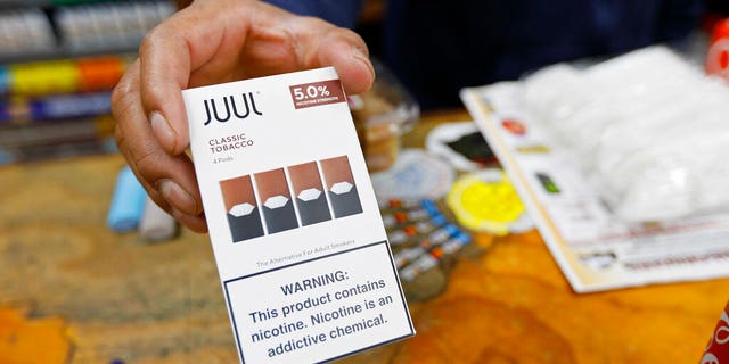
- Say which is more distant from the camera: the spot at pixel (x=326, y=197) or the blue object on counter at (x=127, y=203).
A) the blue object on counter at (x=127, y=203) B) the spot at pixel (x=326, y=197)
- A
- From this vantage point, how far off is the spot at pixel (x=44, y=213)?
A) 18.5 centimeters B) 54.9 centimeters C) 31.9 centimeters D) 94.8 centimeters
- B
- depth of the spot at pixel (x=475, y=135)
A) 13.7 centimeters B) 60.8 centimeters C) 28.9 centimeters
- B
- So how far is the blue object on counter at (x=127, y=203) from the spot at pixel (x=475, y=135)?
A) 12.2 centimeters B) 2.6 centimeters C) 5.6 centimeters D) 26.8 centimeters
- D
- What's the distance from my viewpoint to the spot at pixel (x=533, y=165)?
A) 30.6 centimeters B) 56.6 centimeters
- B
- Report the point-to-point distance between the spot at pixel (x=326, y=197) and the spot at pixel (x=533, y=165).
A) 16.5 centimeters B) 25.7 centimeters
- B
